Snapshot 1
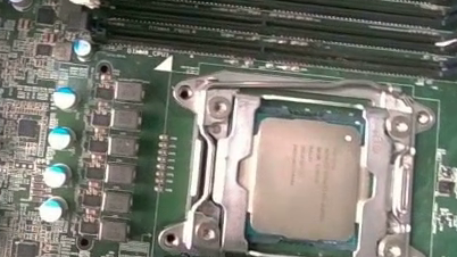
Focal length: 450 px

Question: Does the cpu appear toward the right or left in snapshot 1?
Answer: right

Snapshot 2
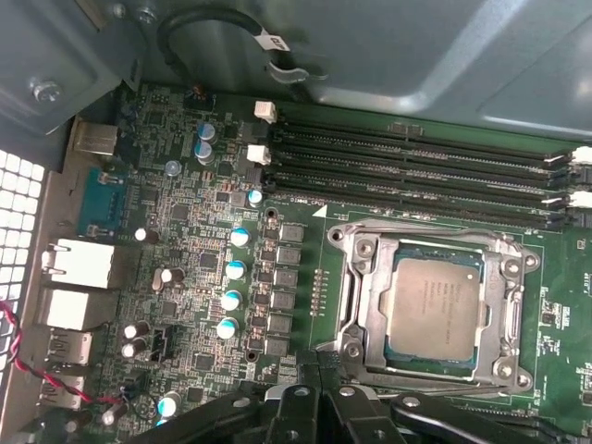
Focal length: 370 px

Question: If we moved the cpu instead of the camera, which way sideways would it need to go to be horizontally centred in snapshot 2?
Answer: left

